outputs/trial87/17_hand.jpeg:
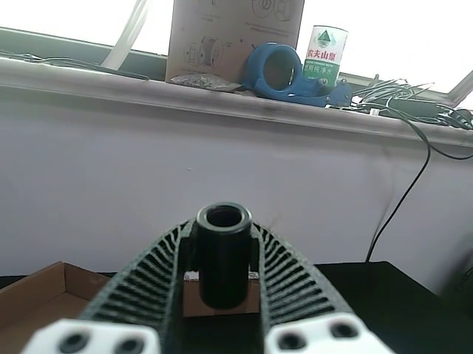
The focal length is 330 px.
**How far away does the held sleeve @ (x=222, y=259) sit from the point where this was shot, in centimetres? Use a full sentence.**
The held sleeve @ (x=222, y=259) lies at roughly 12.5 centimeters from the camera.

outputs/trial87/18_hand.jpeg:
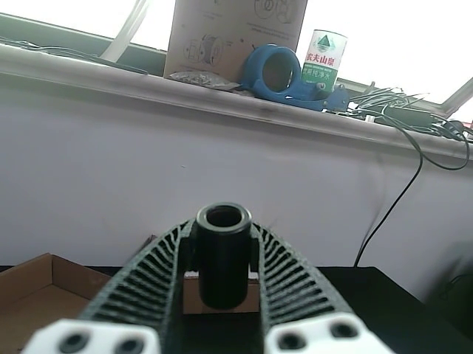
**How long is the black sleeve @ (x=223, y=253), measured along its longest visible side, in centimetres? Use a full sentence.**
The actual length of the black sleeve @ (x=223, y=253) is close to 4.2 centimeters.

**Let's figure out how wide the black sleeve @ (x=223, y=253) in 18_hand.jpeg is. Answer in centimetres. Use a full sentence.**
From the image, the width of the black sleeve @ (x=223, y=253) in 18_hand.jpeg is estimated at 2.2 centimeters.

